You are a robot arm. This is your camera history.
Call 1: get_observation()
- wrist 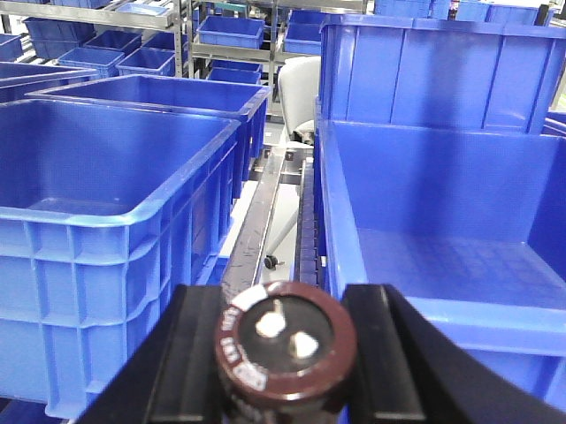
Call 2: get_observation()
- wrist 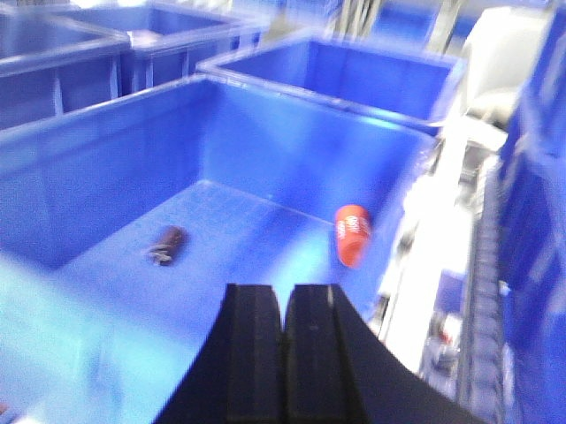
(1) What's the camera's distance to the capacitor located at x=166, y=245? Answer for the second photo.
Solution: 49.7 centimetres from the camera.
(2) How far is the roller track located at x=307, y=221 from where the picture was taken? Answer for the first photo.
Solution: Estimated at 74.3 centimetres.
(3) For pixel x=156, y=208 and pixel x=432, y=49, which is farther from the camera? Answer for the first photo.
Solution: Probably pixel x=432, y=49.
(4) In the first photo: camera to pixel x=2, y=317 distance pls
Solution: Approximately 29.5 centimetres.
